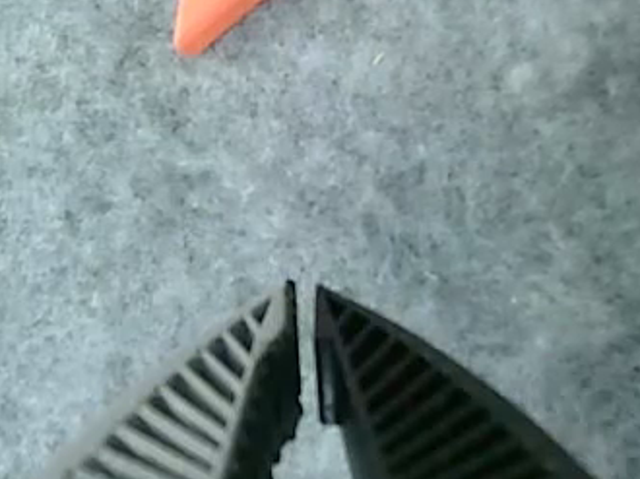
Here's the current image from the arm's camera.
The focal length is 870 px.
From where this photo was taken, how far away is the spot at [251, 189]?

In camera coordinates, the spot at [251, 189] has a depth of 15.2 centimeters.

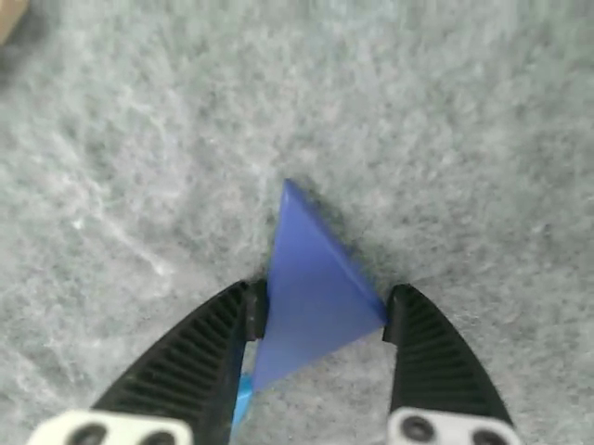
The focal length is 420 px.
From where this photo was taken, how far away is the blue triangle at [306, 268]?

In camera coordinates, the blue triangle at [306, 268] has a depth of 11.6 centimeters.

